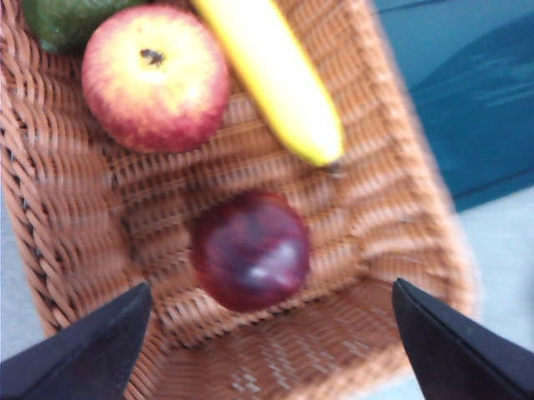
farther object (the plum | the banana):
the banana
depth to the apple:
17cm
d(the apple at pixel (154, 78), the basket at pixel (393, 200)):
14cm
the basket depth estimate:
21cm
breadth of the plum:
6cm
